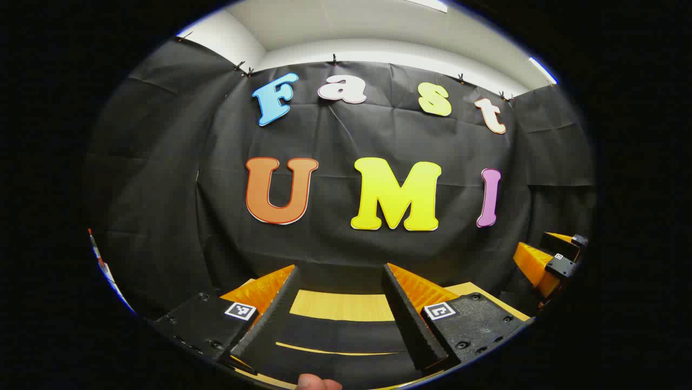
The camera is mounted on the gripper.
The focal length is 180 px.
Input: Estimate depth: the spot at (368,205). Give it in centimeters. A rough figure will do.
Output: 62 centimeters.
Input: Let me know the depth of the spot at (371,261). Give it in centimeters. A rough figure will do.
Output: 62 centimeters.
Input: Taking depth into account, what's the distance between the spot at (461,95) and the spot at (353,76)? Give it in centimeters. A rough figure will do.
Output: 62 centimeters.
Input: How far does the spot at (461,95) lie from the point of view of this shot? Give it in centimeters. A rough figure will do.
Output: 64 centimeters.
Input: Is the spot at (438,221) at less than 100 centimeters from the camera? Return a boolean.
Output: True
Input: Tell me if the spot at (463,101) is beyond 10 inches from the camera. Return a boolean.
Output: True
